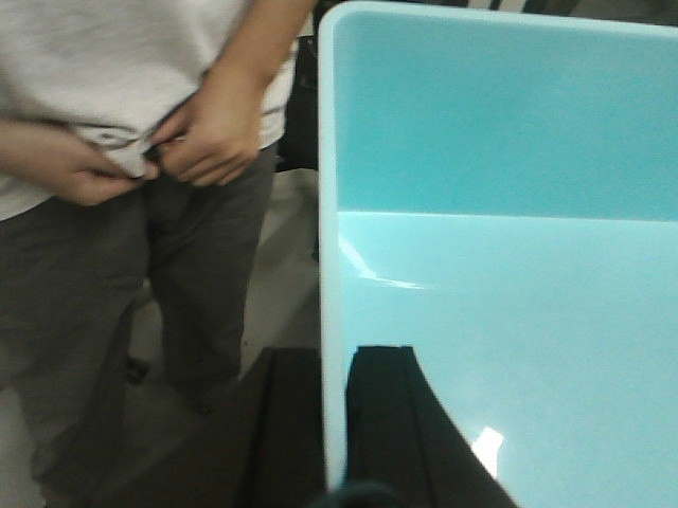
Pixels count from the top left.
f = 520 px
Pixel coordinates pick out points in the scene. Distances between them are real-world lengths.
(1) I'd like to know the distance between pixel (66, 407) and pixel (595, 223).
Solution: Roughly 726 mm.
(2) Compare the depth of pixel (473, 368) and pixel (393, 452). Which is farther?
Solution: Pixel (473, 368).
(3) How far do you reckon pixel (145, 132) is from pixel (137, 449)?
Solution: Roughly 845 mm.
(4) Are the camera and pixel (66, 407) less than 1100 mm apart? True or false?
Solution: True.
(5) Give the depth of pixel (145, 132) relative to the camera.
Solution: Roughly 461 mm.
